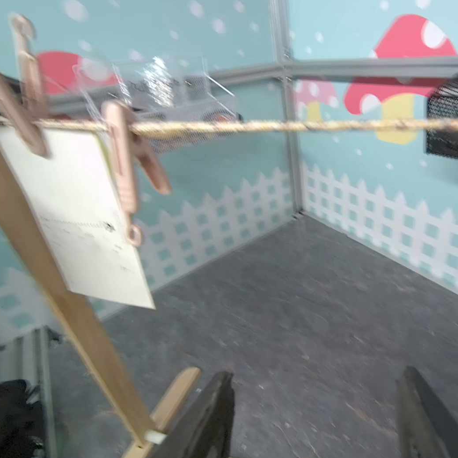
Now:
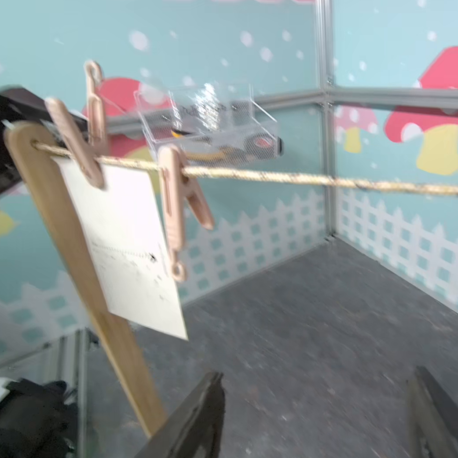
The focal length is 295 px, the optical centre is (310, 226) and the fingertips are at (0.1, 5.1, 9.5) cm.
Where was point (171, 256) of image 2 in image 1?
[127, 220]
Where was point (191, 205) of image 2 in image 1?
[144, 166]
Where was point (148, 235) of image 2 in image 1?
[101, 203]
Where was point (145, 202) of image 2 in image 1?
[94, 167]
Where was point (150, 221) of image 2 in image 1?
[101, 187]
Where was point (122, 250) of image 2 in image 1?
[76, 223]
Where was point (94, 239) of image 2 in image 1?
[43, 214]
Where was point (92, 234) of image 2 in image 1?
[41, 208]
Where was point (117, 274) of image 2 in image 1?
[73, 249]
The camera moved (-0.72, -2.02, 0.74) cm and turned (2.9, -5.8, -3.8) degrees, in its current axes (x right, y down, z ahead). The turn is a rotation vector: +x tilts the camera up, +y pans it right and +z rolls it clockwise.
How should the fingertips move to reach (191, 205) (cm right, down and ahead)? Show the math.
In image 1: (144, 166)
Lens distortion: small, but non-square pixels can throw off triangulation
Depth by eye: about 21.0 cm
Right of the camera = (x - centre x) * depth / focal length = (191 - 310) * 21.0 / 295 = -8.5 cm
Down from the camera = (y - centre y) * depth / focal length = (205 - 226) * 21.0 / 295 = -1.5 cm
From the fingertips = (right, down, depth) - fingertips = (-8.5, -1.5, 21.0) - (0.1, 5.1, 9.5) = (-8.6, -6.6, 11.5) cm
Between the fingers? no
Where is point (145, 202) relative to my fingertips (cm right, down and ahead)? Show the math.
In image 1: (94, 167)
Lens distortion: small, but non-square pixels can throw off triangulation
Depth by eye: about 22.1 cm
Right of the camera = (x - centre x) * depth / focal length = (145 - 310) * 22.1 / 295 = -12.4 cm
Down from the camera = (y - centre y) * depth / focal length = (202 - 226) * 22.1 / 295 = -1.8 cm
From the fingertips = (right, down, depth) - fingertips = (-12.4, -1.8, 22.1) - (0.1, 5.1, 9.5) = (-12.5, -6.9, 12.6) cm
Between the fingers? no
